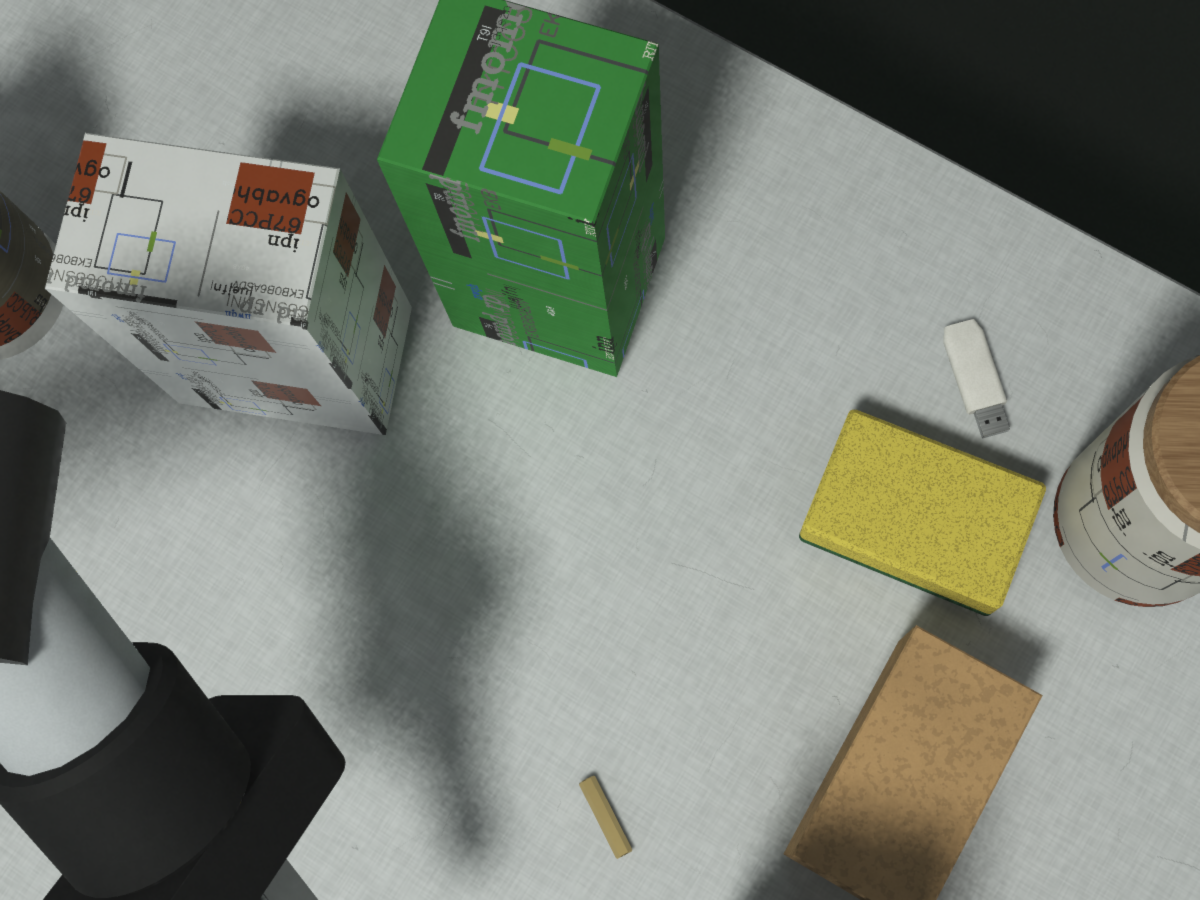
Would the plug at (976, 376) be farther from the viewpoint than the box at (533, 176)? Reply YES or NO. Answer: YES.
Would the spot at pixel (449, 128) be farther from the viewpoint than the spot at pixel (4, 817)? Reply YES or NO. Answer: NO.
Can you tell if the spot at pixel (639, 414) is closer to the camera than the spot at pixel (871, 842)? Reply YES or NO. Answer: NO.
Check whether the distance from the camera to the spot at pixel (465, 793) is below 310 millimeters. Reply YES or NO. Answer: NO.
